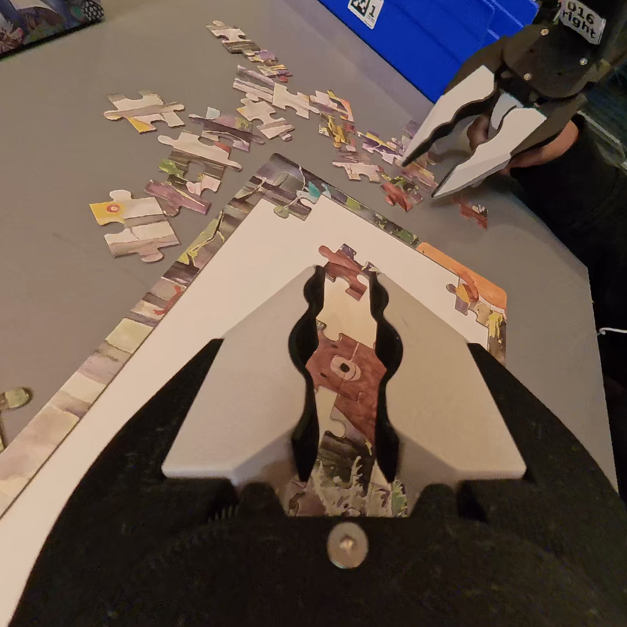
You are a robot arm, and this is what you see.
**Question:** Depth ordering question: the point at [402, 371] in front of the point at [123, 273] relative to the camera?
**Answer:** yes

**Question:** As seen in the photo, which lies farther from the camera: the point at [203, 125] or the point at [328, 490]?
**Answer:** the point at [203, 125]

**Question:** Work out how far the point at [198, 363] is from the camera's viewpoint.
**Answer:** 3.6 inches

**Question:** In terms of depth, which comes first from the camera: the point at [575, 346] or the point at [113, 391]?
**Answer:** the point at [113, 391]

